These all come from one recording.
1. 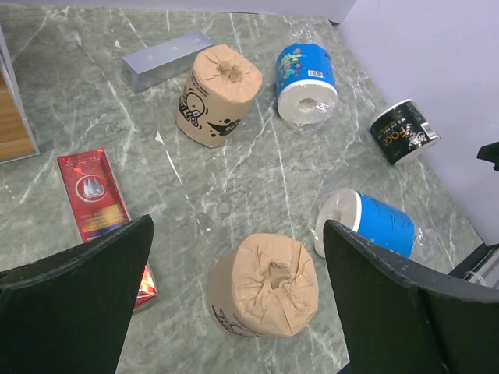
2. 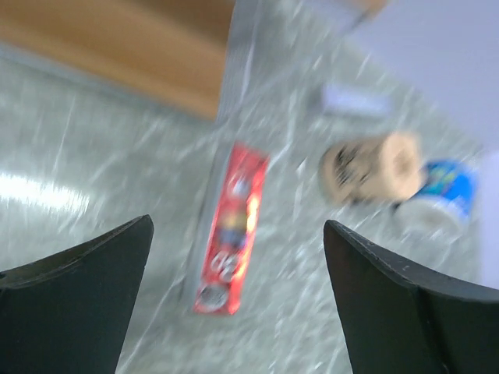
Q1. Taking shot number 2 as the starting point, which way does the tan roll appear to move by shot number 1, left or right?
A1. left

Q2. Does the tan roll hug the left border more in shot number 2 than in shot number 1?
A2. no

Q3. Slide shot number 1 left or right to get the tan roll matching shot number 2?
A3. right

